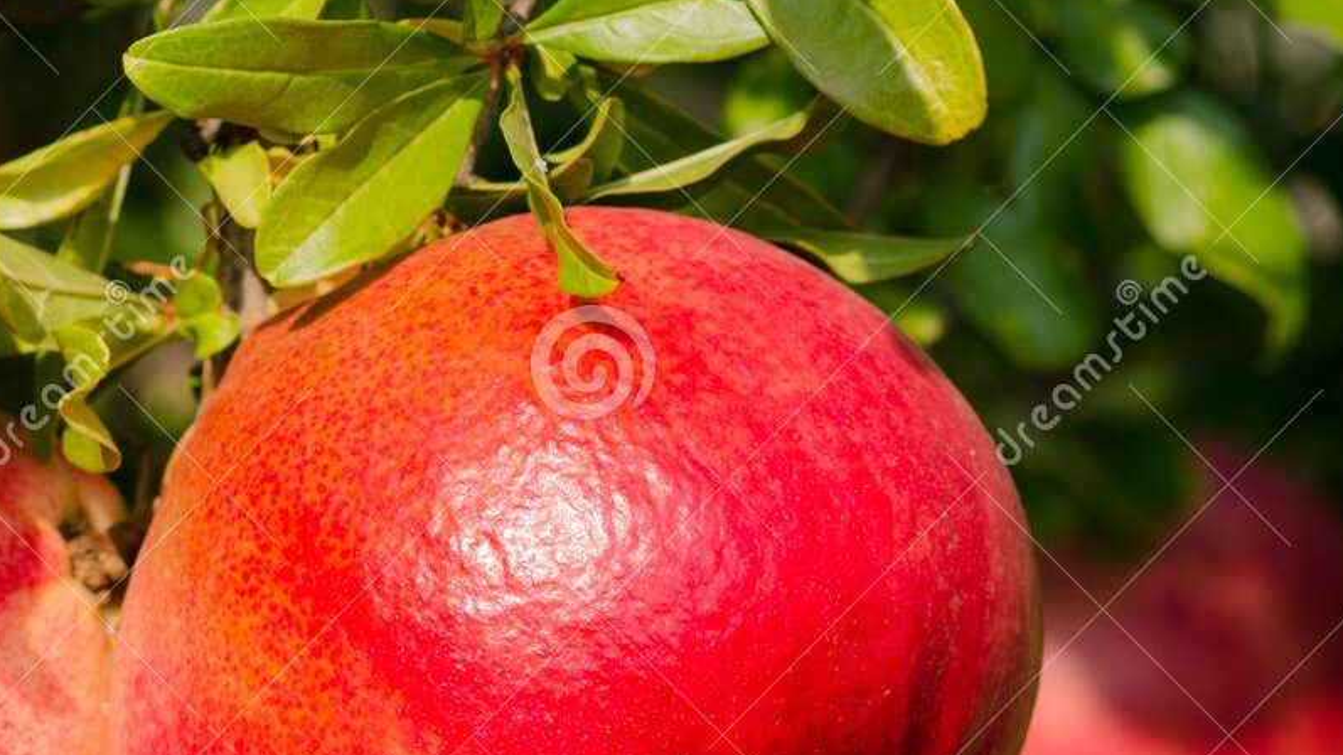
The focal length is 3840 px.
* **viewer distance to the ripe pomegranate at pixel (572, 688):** 36 cm
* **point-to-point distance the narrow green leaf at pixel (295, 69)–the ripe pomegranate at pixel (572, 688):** 7 cm
